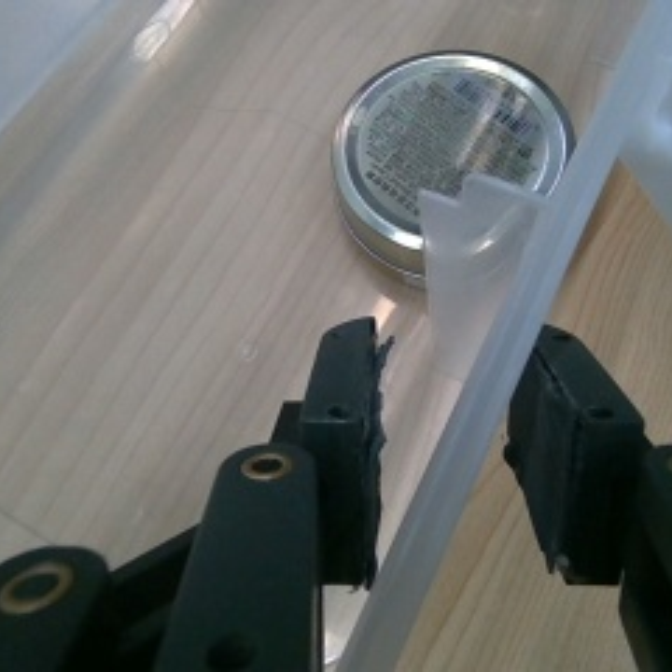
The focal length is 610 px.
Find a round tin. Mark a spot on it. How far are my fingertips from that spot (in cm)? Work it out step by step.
Where the fingertips would meet: pixel (436, 376), depth ≈ 11.4 cm
Round tin: pixel (455, 116), depth ≈ 17.0 cm
Forward = object depth - fingertip depth = 17.0 - 11.4 = 5.6 cm
Right of the fingertips ≈ 1.0 cm
Down from the fingertips ≈ -6.9 cm
Total distance = √(forward² + right² + down²) = √(5.6² + 1.0² + (-6.9)²) = 8.9 cm
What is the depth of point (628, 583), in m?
0.07
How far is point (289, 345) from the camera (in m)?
0.18
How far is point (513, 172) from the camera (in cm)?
16.3
